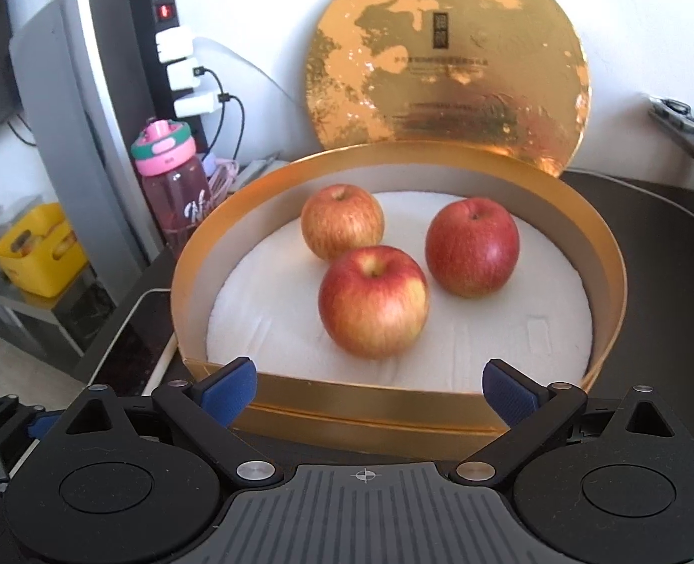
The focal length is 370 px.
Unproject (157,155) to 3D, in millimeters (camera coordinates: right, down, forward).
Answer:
(-190, -125, 322)

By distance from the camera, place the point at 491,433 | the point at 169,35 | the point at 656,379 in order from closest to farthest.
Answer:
the point at 491,433, the point at 656,379, the point at 169,35

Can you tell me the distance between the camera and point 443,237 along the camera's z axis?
11.19 inches

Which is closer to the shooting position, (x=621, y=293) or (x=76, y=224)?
(x=621, y=293)

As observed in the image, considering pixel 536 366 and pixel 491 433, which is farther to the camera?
pixel 536 366

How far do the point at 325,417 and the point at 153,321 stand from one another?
23.5 cm

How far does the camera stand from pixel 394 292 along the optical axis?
0.24m

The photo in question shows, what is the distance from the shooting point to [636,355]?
246mm

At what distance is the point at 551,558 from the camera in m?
0.03

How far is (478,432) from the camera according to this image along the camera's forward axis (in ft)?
0.62

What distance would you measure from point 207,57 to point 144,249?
334mm

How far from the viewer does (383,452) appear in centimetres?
22.5

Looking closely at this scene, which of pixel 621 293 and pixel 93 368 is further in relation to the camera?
pixel 93 368

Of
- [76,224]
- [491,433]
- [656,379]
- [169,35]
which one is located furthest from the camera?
[76,224]

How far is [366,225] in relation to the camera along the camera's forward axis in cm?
32.6

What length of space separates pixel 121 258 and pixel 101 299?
0.739ft

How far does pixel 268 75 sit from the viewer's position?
517 mm

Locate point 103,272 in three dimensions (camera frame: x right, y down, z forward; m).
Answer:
(-0.472, -0.017, 0.610)

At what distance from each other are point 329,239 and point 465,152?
0.638 feet

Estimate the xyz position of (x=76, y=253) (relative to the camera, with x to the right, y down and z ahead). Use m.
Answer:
(-0.553, -0.056, 0.613)

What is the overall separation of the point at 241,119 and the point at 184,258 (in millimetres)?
382

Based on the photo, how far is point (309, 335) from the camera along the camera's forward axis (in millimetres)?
303

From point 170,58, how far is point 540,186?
1.655ft
